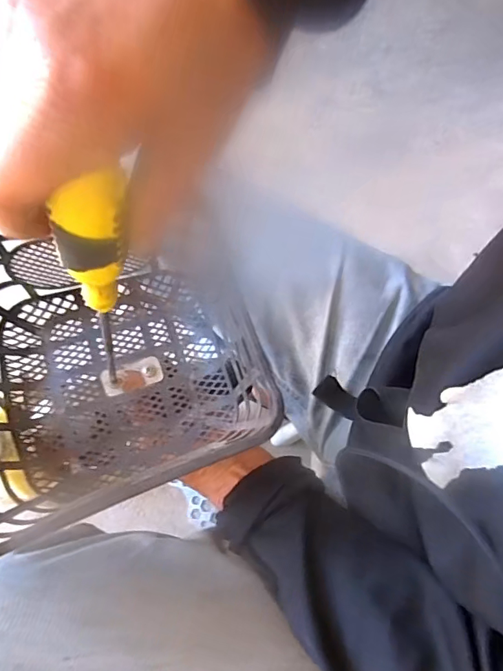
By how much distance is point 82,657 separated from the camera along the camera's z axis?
0.272m

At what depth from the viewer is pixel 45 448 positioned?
1.165 ft

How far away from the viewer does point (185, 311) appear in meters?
0.414

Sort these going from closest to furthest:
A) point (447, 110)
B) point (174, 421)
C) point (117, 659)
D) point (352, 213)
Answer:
point (117, 659)
point (174, 421)
point (352, 213)
point (447, 110)

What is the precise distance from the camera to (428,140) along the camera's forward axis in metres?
1.134

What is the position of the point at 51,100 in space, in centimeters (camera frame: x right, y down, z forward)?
(-5.4, -6.4, 12.6)

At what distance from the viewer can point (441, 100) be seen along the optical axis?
3.872 ft

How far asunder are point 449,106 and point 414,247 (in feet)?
1.495

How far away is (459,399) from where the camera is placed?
9.75 inches

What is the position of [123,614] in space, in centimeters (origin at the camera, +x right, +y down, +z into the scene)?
(-8.0, 17.5, 29.2)

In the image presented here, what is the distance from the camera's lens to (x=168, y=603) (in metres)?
0.305

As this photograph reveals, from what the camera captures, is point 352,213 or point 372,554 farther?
point 352,213

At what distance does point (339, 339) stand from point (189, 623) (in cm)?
25.8

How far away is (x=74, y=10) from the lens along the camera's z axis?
0.404 feet

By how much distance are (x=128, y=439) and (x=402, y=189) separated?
2.947 ft

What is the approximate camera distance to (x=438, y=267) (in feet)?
3.134

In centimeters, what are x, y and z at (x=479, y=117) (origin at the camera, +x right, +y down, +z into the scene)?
(56.5, -54.1, 115.3)

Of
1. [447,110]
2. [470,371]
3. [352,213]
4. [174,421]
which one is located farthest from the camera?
[447,110]

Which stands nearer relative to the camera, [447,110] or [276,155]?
[276,155]

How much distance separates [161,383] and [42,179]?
0.872ft

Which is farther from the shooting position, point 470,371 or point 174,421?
point 174,421

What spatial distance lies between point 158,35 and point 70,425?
30.6 cm

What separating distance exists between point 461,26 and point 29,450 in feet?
4.516
